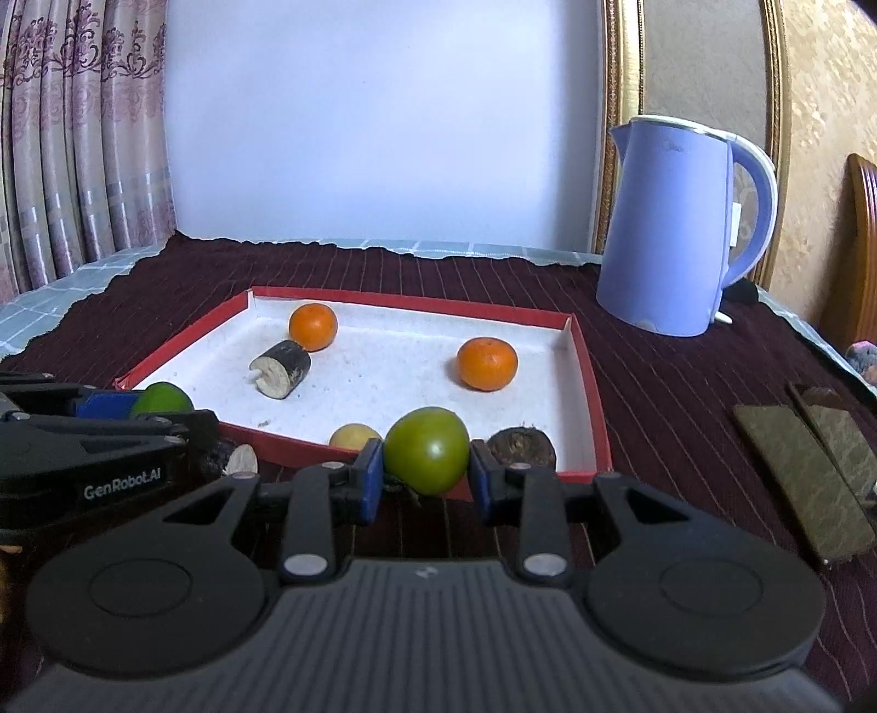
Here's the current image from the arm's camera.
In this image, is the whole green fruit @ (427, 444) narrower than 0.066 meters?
Yep
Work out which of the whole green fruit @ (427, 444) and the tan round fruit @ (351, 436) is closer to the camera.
The whole green fruit
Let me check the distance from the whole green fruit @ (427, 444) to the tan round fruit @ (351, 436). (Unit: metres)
0.099 meters
